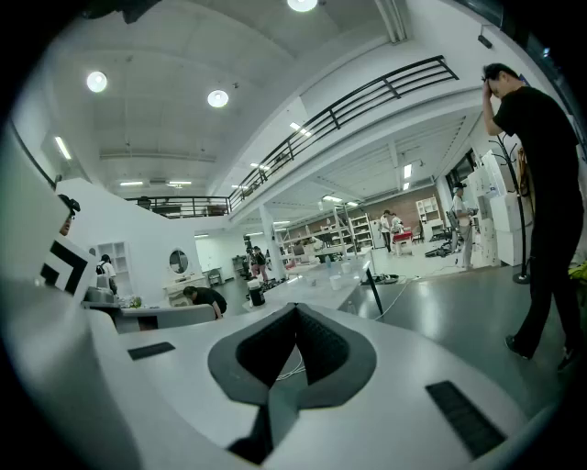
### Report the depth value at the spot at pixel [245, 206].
About 444 cm from the camera.

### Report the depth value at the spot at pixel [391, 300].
About 156 cm from the camera.

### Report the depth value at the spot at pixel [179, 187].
About 600 cm from the camera.

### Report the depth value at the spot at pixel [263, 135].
About 439 cm from the camera.

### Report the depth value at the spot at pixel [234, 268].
About 569 cm from the camera.

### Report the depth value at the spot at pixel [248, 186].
About 490 cm from the camera.

